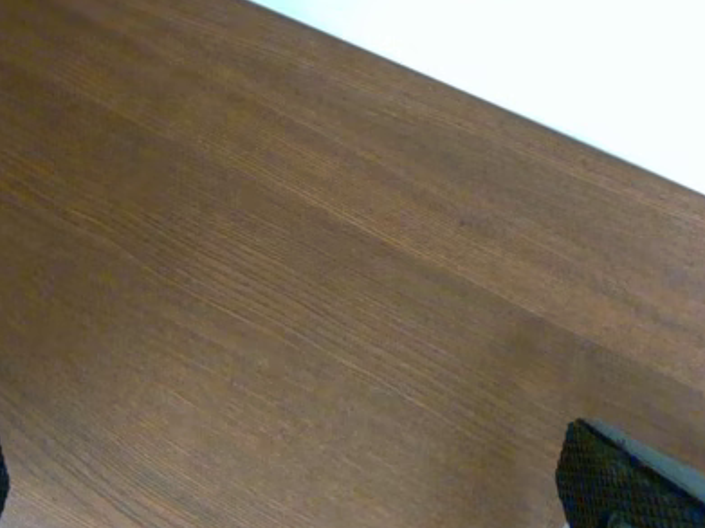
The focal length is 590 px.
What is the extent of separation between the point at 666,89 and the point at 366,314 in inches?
10.17

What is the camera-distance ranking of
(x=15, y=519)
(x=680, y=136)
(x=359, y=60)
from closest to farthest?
1. (x=15, y=519)
2. (x=680, y=136)
3. (x=359, y=60)

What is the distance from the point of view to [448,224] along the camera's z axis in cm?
47.3

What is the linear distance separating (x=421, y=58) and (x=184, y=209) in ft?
0.77

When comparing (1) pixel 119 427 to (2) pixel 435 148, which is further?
(2) pixel 435 148

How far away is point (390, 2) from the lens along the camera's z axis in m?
0.45

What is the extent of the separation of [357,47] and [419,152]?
110 millimetres

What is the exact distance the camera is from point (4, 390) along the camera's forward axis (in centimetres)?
41.3

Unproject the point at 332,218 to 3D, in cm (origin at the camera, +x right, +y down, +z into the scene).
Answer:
(-1.7, -3.6, 46.7)

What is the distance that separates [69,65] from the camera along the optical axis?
480mm

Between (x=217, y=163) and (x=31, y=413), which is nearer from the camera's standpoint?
(x=31, y=413)

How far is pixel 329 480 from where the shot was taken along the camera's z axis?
42.0 centimetres

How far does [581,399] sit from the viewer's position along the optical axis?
44.9cm

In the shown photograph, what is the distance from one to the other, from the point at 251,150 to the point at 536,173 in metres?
0.23

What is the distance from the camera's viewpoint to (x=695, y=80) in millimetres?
401

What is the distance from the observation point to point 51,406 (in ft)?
1.36

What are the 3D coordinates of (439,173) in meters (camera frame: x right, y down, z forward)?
(0.068, -0.073, 0.483)

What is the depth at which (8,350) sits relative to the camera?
1.380 ft

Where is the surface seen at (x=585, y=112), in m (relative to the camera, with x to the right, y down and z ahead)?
(0.179, -0.118, 0.472)

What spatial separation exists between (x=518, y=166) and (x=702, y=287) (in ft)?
0.54

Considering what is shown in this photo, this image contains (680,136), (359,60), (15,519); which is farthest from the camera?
(359,60)

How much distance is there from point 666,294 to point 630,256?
0.04 m

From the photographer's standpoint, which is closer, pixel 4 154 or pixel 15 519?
pixel 15 519
